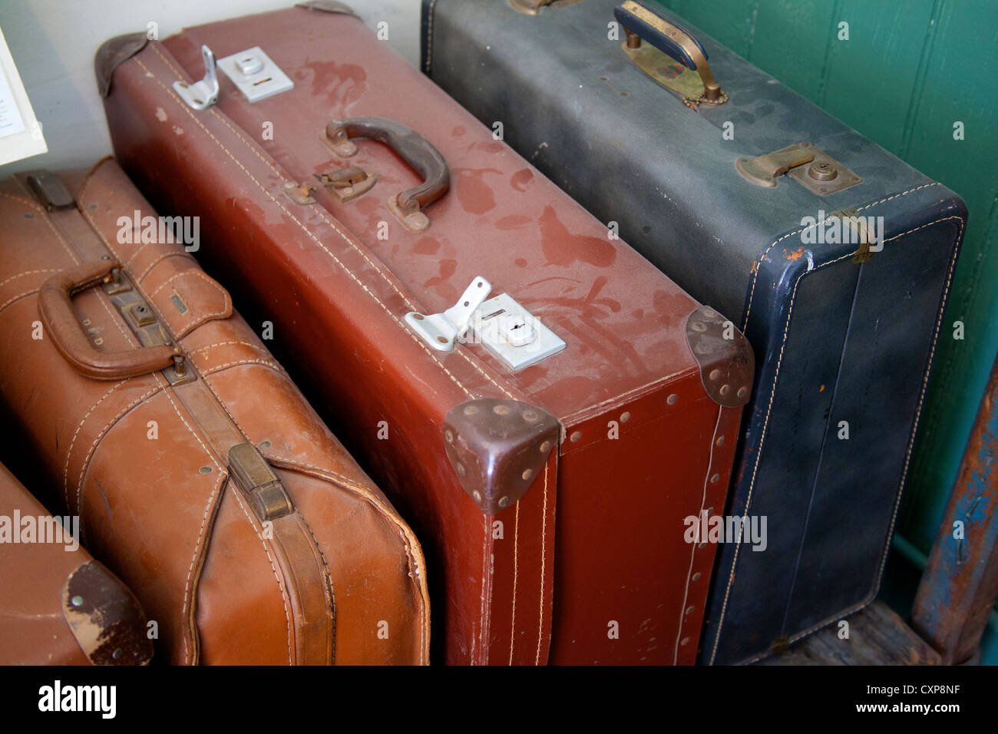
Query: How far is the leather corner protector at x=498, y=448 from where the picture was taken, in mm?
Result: 950 millimetres
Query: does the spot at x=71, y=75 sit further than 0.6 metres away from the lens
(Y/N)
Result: Y
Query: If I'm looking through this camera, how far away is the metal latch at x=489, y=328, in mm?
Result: 1044 millimetres
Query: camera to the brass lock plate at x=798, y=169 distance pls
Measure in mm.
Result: 1108 millimetres
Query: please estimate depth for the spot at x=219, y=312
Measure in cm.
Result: 111.4 centimetres
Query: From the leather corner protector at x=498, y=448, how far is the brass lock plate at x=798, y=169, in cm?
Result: 31.9 centimetres
